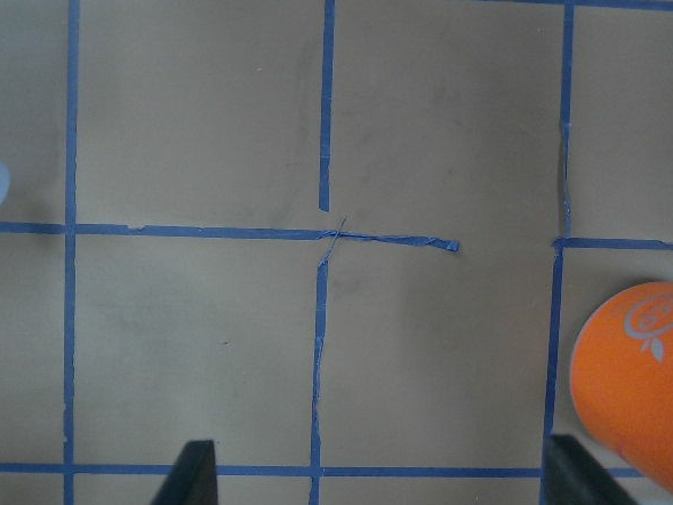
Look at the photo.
How far does the camera sit from the spot at [37, 431] (m)? Answer in JSON.
Answer: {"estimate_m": 0.519}
How far off is the spot at [79, 474] from the spot at [291, 61] (m)? Answer in JSON.
Answer: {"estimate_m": 0.458}
I'd like to know the distance between the spot at [186, 440] and the spot at [650, 253]. Answer in m. Answer in JSON.
Answer: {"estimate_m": 0.503}
Estimate the distance that separates the spot at [37, 431] and the spot at [149, 282]. Answer in m. Answer in JSON.
Answer: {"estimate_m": 0.185}
